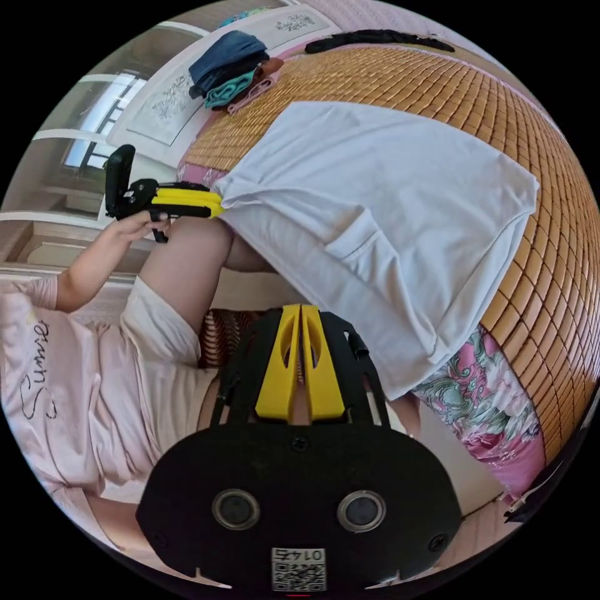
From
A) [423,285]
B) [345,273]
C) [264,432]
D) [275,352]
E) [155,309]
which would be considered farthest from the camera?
[155,309]

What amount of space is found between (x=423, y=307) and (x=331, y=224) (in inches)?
5.12

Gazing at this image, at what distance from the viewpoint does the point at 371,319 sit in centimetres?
18.0

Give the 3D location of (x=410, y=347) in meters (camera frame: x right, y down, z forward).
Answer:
(0.113, 0.041, 0.154)

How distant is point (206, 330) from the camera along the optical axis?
1.234 feet

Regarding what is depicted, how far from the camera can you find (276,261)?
0.876 ft

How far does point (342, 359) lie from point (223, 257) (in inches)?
15.23

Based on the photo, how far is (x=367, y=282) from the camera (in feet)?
0.568

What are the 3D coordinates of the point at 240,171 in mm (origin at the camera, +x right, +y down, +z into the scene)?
(-111, -256, 264)

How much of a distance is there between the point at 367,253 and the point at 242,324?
0.350 meters

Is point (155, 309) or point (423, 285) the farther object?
point (155, 309)

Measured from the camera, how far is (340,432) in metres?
0.046

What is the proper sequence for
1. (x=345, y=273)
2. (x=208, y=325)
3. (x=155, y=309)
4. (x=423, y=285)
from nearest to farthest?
(x=423, y=285) → (x=345, y=273) → (x=155, y=309) → (x=208, y=325)

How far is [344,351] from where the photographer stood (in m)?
0.081

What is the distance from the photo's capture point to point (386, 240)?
0.151 m

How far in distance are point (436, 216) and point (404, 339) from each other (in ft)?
0.422

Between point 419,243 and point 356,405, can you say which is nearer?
point 356,405

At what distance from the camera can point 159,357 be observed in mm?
255

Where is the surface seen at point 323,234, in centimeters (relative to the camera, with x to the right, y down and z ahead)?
(2.8, -8.3, 19.3)

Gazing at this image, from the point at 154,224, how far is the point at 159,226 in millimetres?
12

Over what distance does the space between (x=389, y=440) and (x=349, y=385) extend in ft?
0.091

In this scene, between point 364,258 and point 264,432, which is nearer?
point 264,432

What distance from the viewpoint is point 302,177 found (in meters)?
0.205
